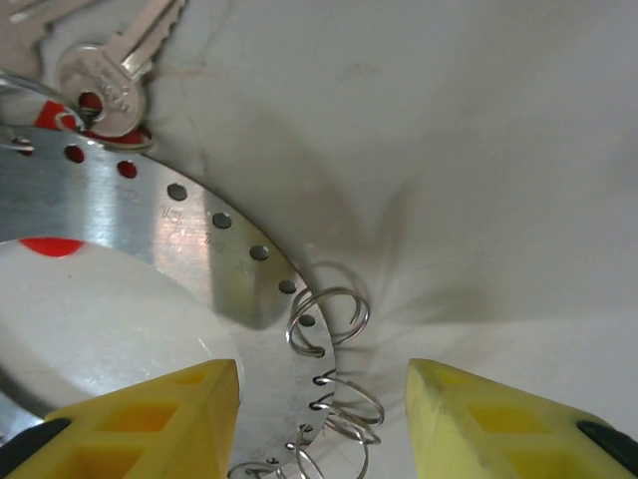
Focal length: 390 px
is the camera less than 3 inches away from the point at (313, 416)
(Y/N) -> N
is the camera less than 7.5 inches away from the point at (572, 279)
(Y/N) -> Y
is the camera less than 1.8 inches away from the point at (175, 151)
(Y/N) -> N
